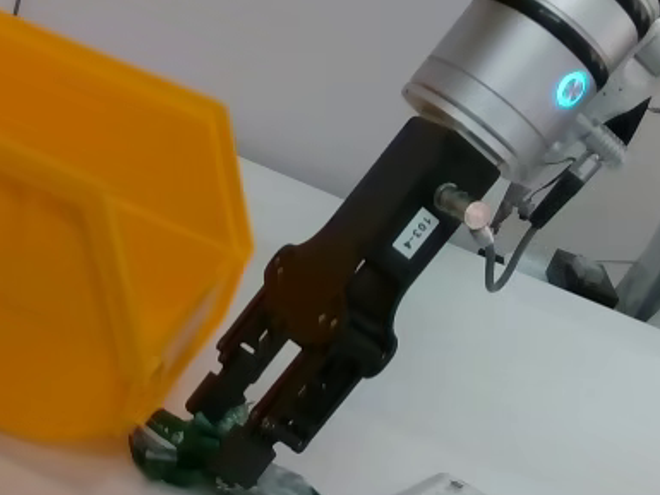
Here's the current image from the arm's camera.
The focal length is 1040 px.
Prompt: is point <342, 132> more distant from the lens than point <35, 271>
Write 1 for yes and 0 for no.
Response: 1

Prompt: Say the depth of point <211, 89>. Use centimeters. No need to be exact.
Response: 80

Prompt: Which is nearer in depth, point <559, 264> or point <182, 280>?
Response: point <182, 280>

